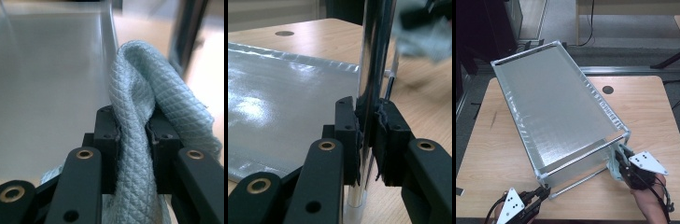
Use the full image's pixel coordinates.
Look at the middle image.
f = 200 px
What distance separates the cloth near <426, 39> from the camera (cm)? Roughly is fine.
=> 26 cm
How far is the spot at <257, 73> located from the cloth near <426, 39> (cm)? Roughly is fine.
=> 26 cm
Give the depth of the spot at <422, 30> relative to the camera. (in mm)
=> 261 mm
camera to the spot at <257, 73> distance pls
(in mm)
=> 336 mm
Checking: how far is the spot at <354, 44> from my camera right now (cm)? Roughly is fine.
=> 49 cm
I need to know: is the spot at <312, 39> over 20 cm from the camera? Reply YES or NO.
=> YES
